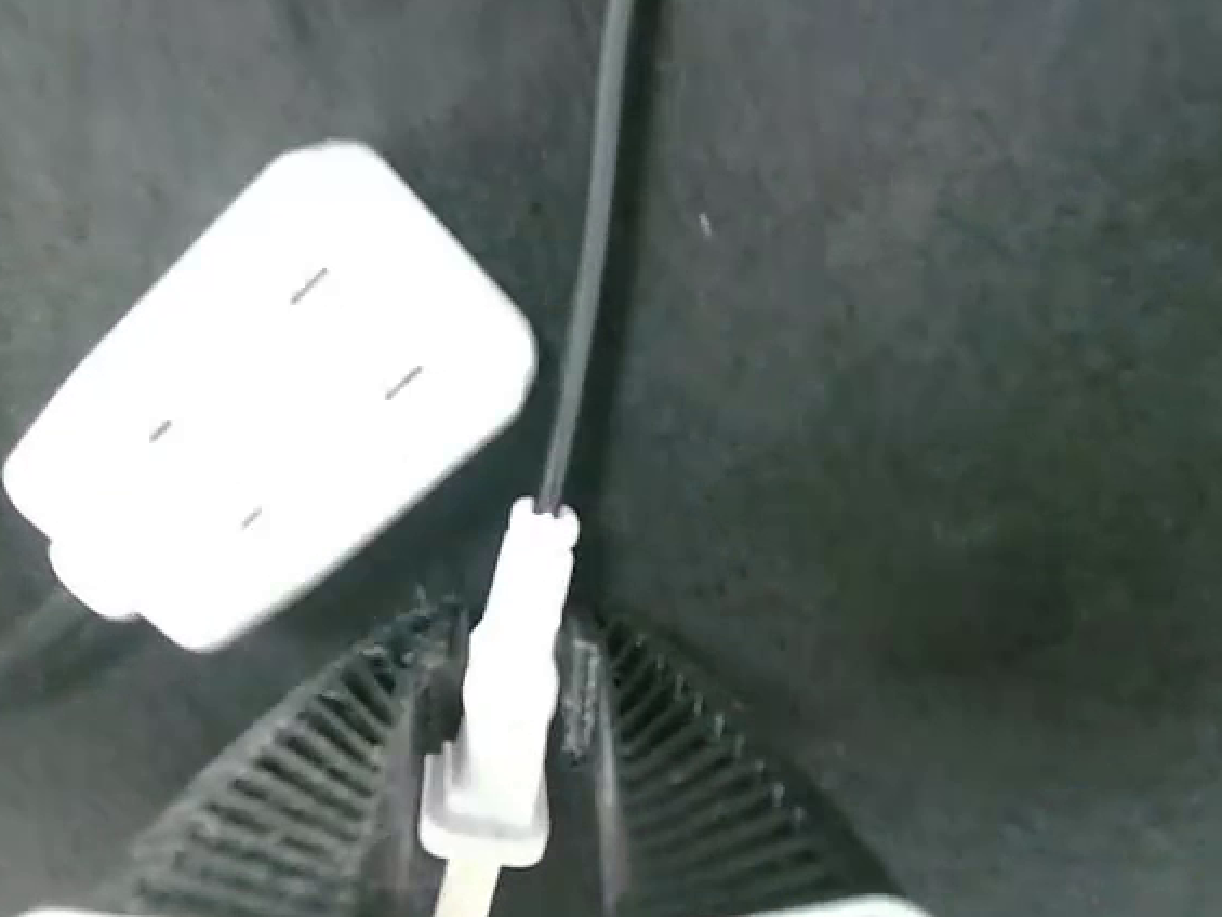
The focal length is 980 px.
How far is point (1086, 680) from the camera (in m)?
0.118
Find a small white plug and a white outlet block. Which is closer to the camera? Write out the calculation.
Small white plug: pixel (483, 816), depth ≈ 11.6 cm
White outlet block: pixel (325, 355), depth ≈ 9.5 cm
Comparison: 9.5 < 11.6
Closer to the camera: white outlet block
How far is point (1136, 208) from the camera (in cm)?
9.7
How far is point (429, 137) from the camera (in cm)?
9.9
